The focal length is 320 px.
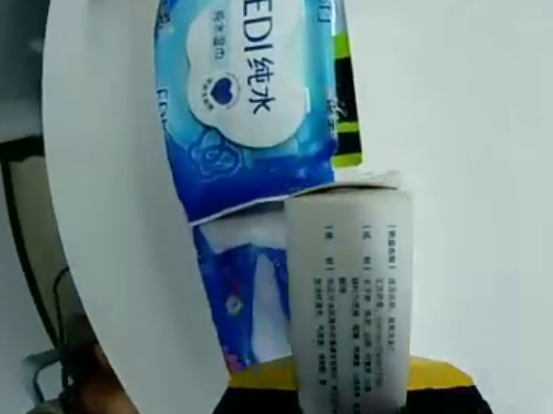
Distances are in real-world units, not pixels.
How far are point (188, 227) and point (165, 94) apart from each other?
97 mm

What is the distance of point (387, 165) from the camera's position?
0.209m

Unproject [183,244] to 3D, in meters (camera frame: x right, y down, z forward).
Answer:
(-0.072, 0.027, 0.237)

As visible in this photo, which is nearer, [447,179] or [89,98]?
[447,179]

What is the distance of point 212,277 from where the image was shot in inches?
8.09

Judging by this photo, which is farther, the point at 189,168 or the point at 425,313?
the point at 425,313

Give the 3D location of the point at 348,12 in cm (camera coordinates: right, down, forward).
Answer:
(4.3, -13.9, 19.3)

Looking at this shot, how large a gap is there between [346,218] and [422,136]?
16.4 centimetres

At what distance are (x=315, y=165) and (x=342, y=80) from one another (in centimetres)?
6.7

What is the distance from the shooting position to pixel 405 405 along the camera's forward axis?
6.6cm

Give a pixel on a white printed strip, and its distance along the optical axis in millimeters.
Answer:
[346, 345], 69 millimeters

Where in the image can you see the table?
[517, 148]

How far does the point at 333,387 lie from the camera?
0.070 metres

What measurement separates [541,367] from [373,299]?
0.335 m

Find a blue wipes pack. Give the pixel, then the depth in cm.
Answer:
(244, 73), 17.7 cm

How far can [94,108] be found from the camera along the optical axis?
9.01 inches

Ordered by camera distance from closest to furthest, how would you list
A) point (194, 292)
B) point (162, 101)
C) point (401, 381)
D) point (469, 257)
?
1. point (401, 381)
2. point (162, 101)
3. point (469, 257)
4. point (194, 292)

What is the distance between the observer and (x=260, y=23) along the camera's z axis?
6.66 inches

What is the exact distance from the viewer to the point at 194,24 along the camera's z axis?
0.579 feet

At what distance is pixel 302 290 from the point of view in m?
0.072
